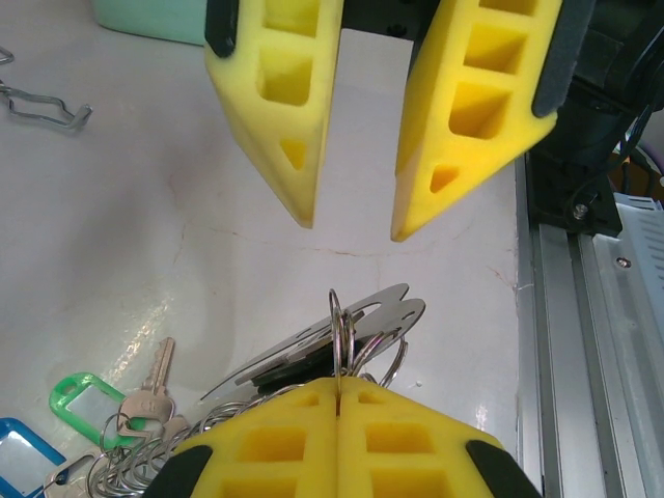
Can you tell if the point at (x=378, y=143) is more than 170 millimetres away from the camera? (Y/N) Y
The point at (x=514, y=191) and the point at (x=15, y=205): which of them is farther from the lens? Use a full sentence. Of the point at (x=514, y=191) and the point at (x=15, y=205), the one farther from the camera is the point at (x=514, y=191).
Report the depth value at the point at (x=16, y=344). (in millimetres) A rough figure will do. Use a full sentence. In camera coordinates, the point at (x=16, y=344) has a depth of 210 millimetres.
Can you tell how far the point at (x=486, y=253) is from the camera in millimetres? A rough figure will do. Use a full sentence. The camera sees the point at (x=486, y=253) at a depth of 292 millimetres.
